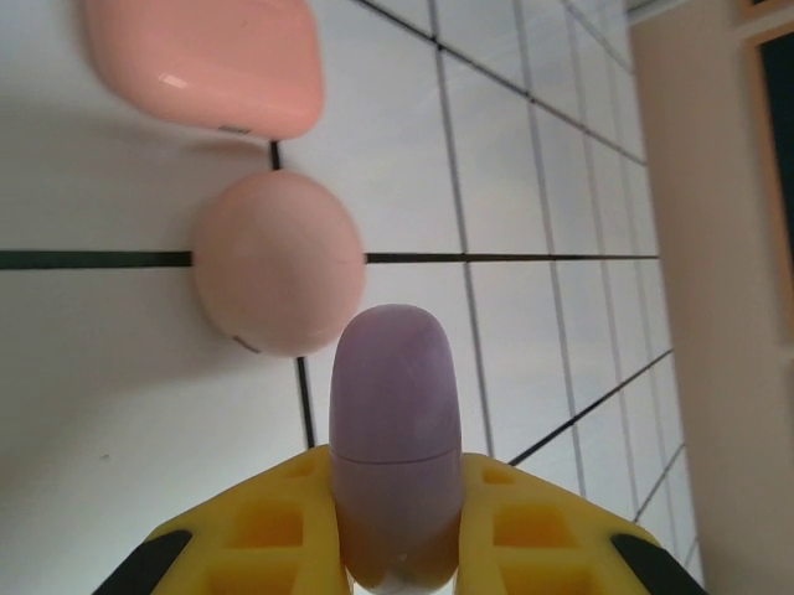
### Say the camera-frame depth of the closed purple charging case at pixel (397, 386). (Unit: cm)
6.9 centimeters

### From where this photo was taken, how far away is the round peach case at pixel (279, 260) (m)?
0.121 meters

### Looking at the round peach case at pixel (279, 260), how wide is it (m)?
0.047 meters

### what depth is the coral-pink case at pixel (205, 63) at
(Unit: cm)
11.2 centimeters

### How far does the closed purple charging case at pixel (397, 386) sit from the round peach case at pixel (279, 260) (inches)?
2.5 inches

